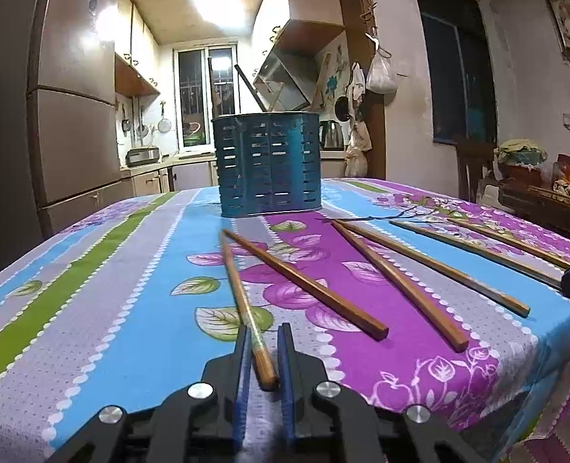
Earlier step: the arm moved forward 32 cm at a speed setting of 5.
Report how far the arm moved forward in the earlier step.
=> 32 cm
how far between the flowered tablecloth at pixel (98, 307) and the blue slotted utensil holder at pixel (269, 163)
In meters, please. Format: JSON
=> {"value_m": 0.281}
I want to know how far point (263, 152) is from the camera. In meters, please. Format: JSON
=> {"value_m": 0.376}
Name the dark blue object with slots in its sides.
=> It is a slotted container with some long, thin items sticking out of the top.
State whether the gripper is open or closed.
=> Partly open
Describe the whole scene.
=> A table with a colorful striped and leaf-patterned cloth stands in a kitchen, with several thin wooden sticks lying on it. A dark blue slotted container sits farther back on the table, and cabinets, a counter and a window are in the background. The black fingers of a gripper are visible at the bottom.
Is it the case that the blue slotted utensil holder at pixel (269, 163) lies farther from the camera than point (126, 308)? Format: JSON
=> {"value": true}
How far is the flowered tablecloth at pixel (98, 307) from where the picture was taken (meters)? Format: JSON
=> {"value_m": 0.162}
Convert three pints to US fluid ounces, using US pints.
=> Three US pints equal 48 US fluid ounces.
